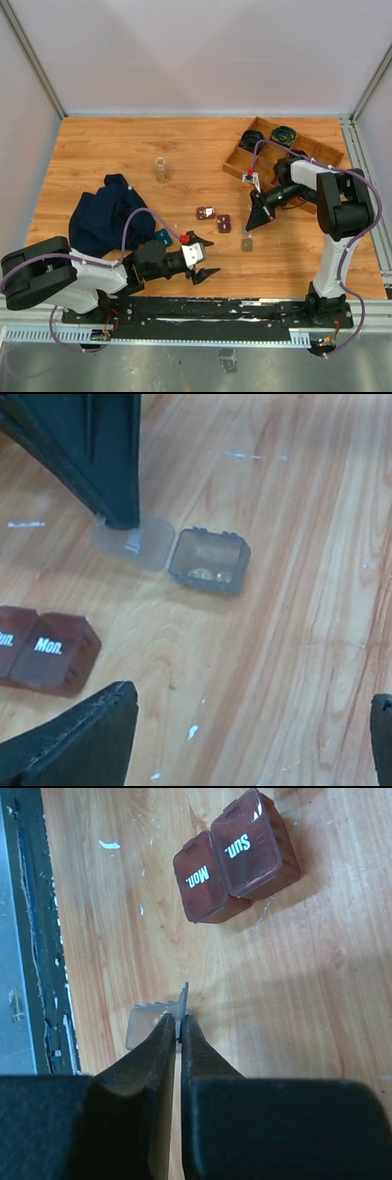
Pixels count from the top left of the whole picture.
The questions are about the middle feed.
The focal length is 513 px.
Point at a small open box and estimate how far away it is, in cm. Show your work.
Position in the image: (209, 561)
Edges: (92, 534), (246, 568)
Span in the image = √((246 − 92)² + (568 − 534)²) = 158 px
True span ≈ 8.2 cm
Distance = focal length × true span ÷ span in the image = 513 × 8.2 ÷ 158 = 26.6 cm
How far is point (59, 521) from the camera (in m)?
0.324
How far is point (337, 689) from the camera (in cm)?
24.2
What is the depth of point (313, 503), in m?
0.306
